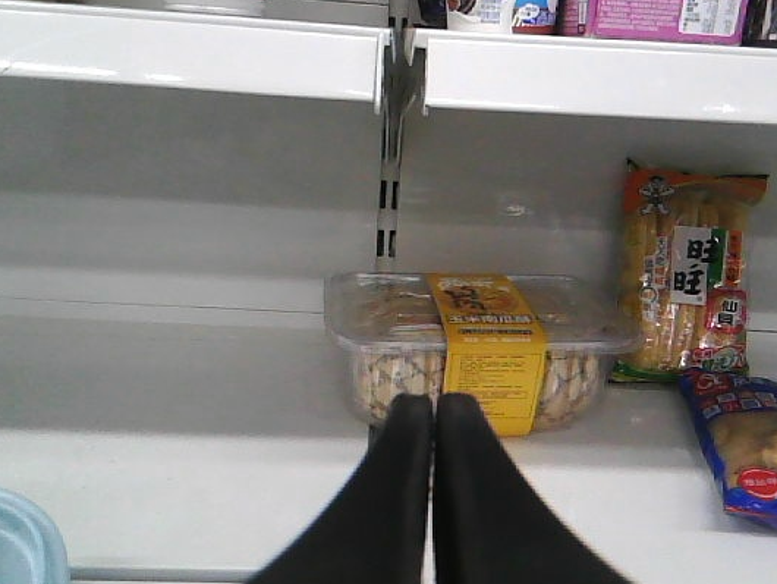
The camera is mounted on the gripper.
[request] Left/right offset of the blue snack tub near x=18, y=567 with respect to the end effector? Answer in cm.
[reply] 18.6 cm left
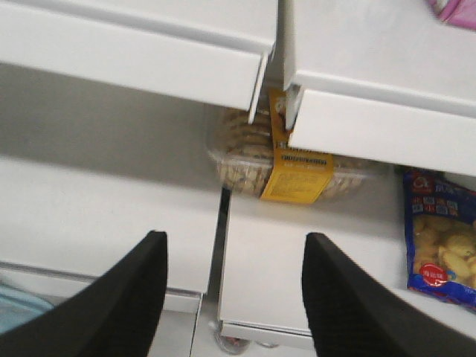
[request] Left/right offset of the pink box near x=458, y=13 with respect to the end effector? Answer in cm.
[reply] 13.9 cm right
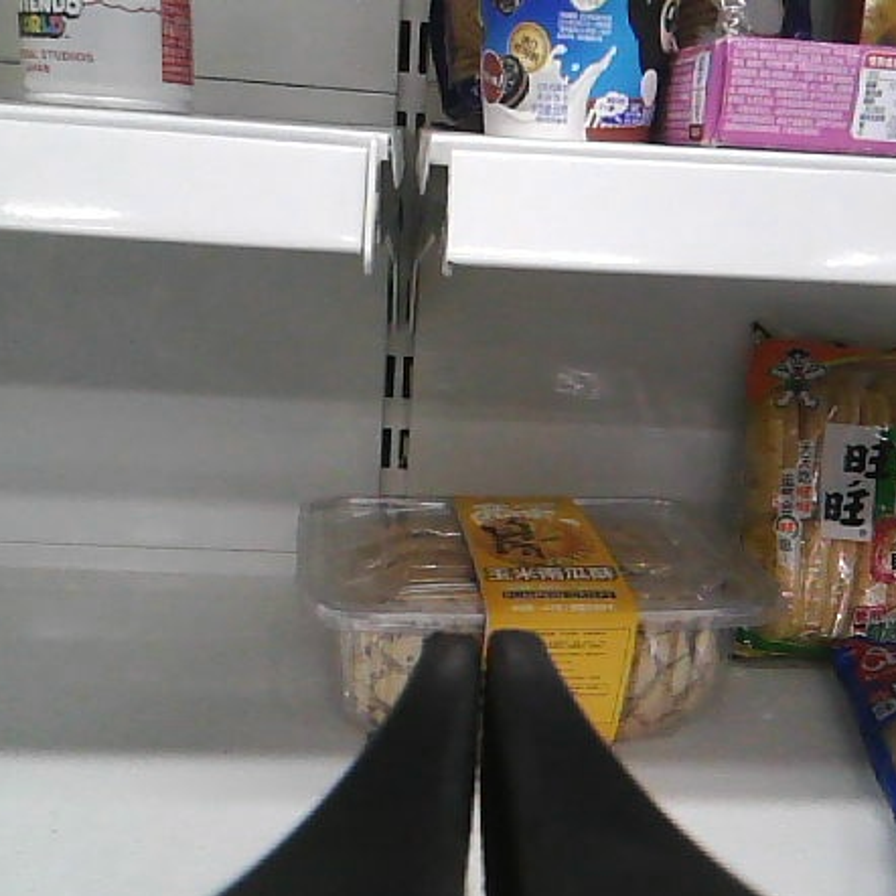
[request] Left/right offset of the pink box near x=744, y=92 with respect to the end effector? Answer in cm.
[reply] 8.7 cm right
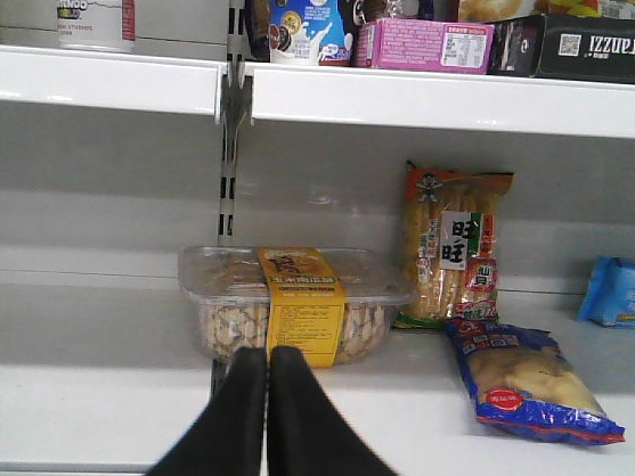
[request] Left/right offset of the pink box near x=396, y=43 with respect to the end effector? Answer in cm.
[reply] 9.2 cm right
